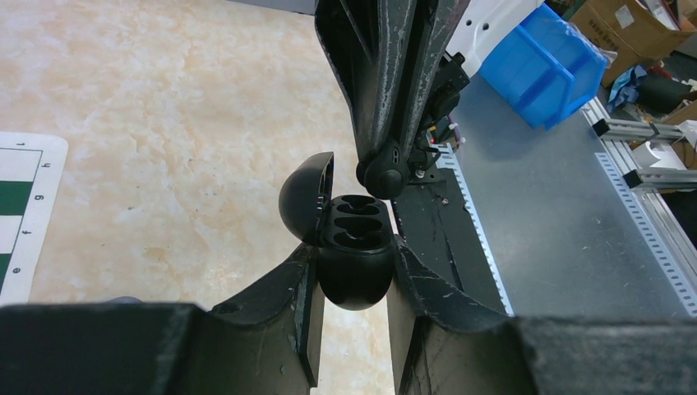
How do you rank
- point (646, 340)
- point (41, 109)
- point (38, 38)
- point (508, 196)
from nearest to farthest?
1. point (646, 340)
2. point (41, 109)
3. point (38, 38)
4. point (508, 196)

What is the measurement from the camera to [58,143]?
372mm

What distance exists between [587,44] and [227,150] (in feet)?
2.201

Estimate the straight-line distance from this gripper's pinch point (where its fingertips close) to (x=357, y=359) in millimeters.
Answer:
263

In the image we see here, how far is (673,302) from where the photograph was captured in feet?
1.826

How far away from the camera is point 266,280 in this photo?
0.094m

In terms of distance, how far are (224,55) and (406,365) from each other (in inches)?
21.13

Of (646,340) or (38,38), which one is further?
(38,38)

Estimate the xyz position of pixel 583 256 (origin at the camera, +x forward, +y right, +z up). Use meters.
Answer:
(0.542, 0.352, -0.090)

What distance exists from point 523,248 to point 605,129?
15.86 inches

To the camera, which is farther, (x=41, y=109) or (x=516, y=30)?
(x=516, y=30)

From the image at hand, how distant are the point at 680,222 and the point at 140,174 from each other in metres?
0.931

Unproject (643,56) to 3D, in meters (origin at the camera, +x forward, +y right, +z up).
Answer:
(2.521, 2.075, 1.013)

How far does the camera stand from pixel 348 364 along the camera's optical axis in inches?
14.20

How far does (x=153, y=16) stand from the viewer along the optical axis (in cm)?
50.3

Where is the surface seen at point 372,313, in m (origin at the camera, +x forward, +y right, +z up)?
(0.396, 0.021, -0.129)

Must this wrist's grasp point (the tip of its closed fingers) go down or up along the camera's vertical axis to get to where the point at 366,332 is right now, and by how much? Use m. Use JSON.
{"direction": "down", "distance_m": 0.126}

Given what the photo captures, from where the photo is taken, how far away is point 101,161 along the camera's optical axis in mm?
379

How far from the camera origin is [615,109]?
2605 mm

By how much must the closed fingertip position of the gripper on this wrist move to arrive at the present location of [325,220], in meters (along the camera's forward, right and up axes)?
(-0.033, -0.010, 0.012)

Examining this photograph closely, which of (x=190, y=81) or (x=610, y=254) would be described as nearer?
(x=190, y=81)

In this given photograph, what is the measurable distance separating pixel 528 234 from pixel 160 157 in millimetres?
507

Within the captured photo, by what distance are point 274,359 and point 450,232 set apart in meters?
0.449

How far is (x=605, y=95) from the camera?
2.699 m

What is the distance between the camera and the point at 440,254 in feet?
1.513

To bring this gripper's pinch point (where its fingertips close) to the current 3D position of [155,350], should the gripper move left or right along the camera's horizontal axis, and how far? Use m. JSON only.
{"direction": "left", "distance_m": 0.018}

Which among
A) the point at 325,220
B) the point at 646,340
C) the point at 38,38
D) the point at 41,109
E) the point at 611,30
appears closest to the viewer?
the point at 646,340
